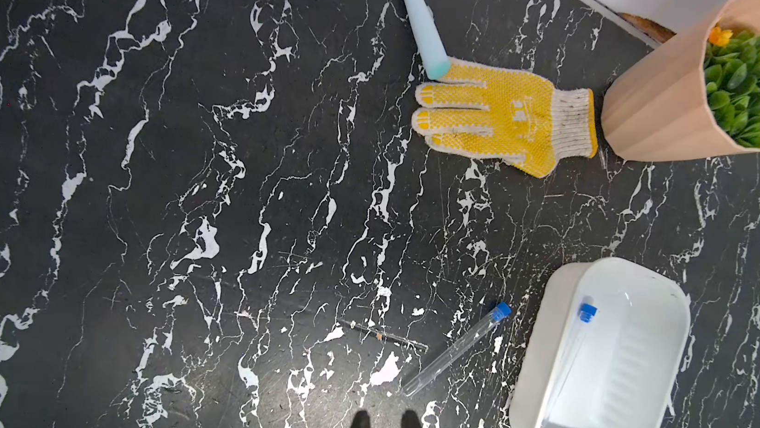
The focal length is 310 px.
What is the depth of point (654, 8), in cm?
39.3
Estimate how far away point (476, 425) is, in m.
0.388
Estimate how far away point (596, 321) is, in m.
0.408
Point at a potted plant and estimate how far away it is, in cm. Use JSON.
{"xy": [660, 121], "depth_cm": 32.1}
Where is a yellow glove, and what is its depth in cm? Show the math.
Location: (500, 113)
Edges: (496, 158), (519, 71)
Apparent span = √((519 − 496)² + (158 − 71)²) = 90 px
Physical span ≈ 10.3 cm
Depth = focal length × physical span ÷ apparent span = 310 × 10.3 ÷ 90 = 35.5 cm
